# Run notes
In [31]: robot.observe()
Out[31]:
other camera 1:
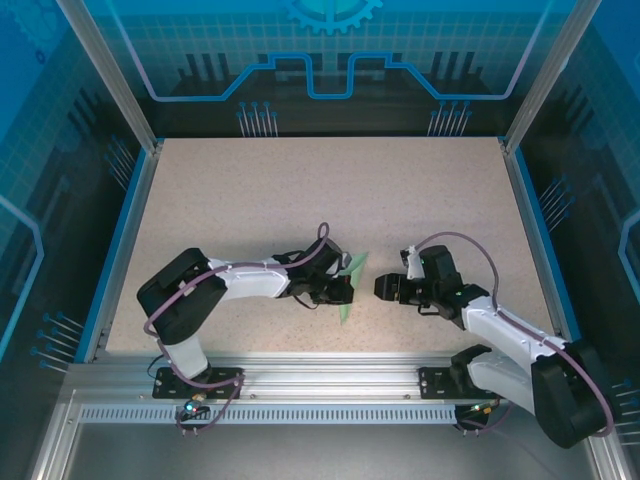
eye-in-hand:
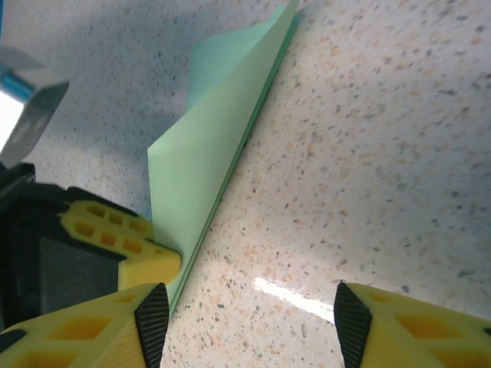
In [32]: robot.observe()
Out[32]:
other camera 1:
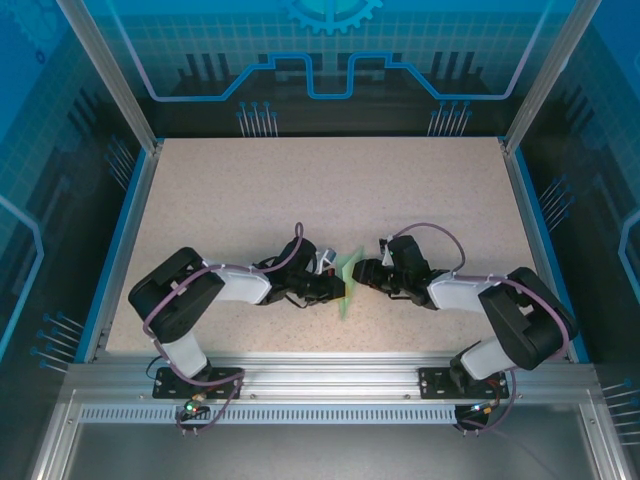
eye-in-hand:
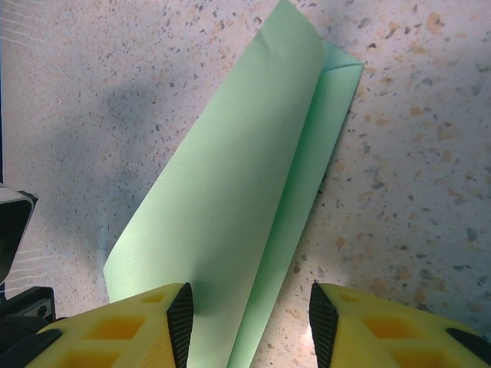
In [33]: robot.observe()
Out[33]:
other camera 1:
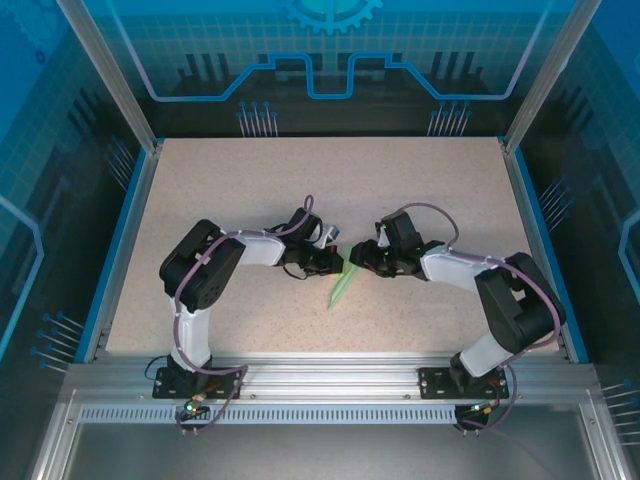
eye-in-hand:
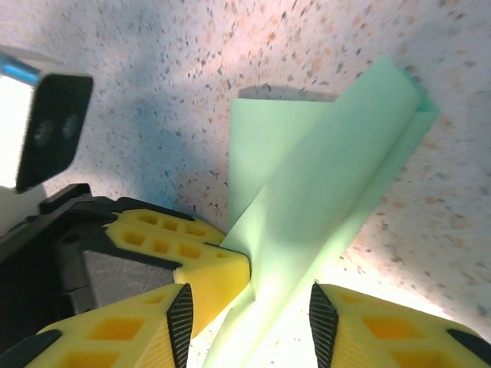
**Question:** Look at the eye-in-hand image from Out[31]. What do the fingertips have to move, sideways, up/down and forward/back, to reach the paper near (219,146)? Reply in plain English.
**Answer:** Go 0.015 metres left, 0.026 metres up and 0.070 metres forward.

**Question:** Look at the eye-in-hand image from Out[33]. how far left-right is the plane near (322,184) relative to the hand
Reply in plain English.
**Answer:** 0.026 metres right to line up with the plane near (322,184).

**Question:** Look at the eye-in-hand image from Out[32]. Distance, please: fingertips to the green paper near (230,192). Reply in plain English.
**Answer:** Looks like 0.034 metres.

